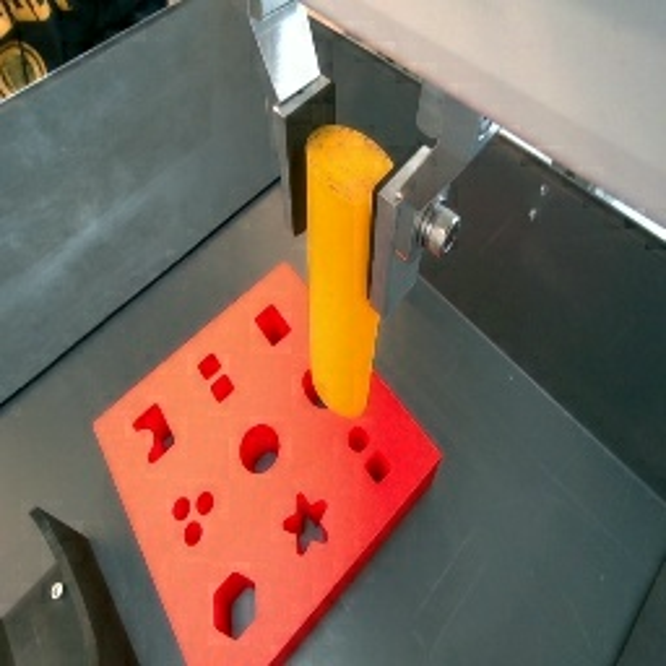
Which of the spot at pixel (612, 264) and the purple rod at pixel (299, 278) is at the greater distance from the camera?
purple rod not found
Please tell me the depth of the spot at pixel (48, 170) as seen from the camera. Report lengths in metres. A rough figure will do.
0.46
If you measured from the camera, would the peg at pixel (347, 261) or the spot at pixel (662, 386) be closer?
peg at pixel (347, 261)
